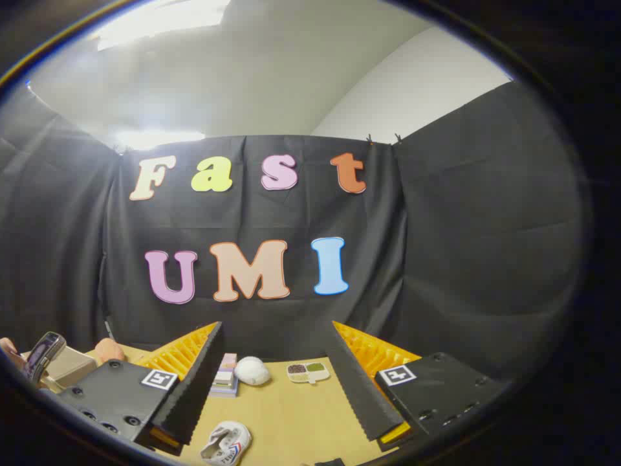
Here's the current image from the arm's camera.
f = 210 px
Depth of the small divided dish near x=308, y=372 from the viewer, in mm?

About 689 millimeters

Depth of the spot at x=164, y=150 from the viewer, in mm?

About 1051 millimeters

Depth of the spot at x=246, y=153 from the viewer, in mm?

About 1142 millimeters

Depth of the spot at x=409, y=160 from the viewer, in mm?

About 1135 millimeters

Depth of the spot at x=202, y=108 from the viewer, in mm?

About 1702 millimeters

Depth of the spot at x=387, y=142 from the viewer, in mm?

About 1383 millimeters

